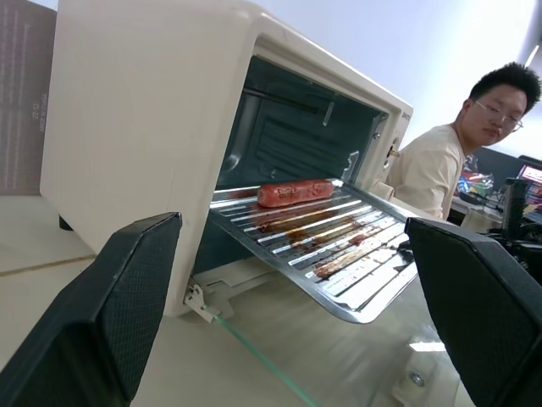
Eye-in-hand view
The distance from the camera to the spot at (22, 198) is 0.349m.
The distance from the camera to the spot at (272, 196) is 0.310m.
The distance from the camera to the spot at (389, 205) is 0.381m.
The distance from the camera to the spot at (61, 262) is 0.281m.
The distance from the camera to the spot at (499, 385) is 0.063m.
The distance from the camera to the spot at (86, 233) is 0.264m.
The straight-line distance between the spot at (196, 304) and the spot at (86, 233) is 0.116m.
